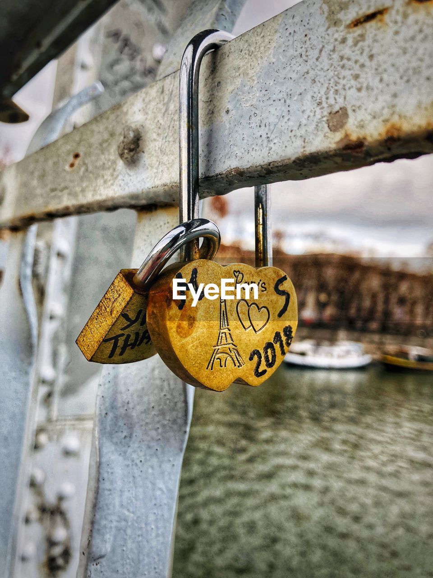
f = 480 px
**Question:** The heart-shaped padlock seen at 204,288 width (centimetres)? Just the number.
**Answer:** 4.9

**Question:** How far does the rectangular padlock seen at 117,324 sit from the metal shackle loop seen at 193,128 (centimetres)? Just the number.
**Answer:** 7.7

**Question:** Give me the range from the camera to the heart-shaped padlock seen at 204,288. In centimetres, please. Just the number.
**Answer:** 16.4

